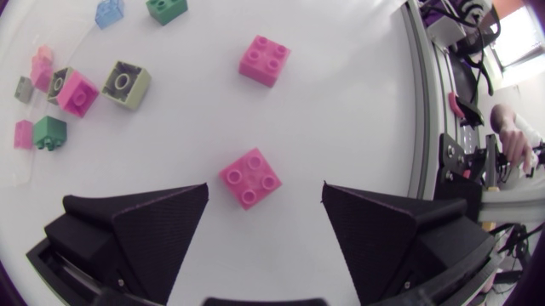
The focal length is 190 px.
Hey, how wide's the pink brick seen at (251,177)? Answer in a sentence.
The width of the pink brick seen at (251,177) is 31 mm.

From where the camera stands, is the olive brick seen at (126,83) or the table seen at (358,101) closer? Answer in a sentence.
Between the olive brick seen at (126,83) and the table seen at (358,101), the lens is nearest to the olive brick.

